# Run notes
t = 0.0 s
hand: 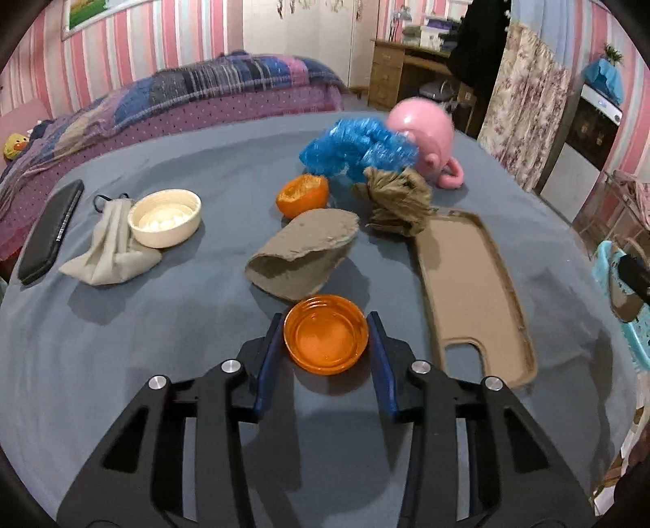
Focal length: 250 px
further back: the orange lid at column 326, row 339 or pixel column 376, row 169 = pixel column 376, row 169
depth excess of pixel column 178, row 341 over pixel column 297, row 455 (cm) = 3
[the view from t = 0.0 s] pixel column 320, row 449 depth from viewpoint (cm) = 9
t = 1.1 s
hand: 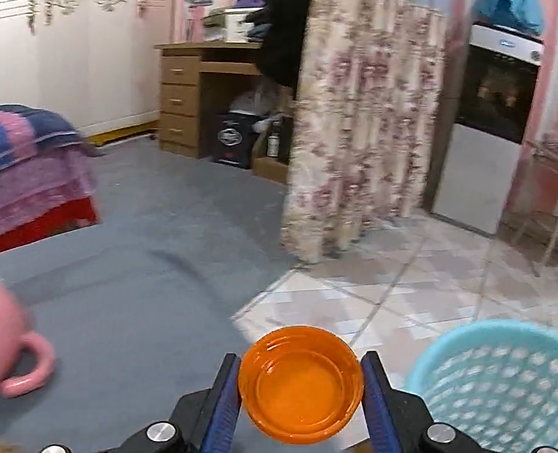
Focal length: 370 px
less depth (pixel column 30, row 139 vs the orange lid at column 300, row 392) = orange lid at column 300, row 392
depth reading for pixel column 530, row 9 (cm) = 122
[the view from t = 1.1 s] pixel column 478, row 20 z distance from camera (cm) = 151
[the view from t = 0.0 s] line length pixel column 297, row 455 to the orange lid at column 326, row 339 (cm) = 6
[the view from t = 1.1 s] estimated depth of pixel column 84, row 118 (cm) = 239
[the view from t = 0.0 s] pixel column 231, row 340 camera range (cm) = 12
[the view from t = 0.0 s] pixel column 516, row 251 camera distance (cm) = 18
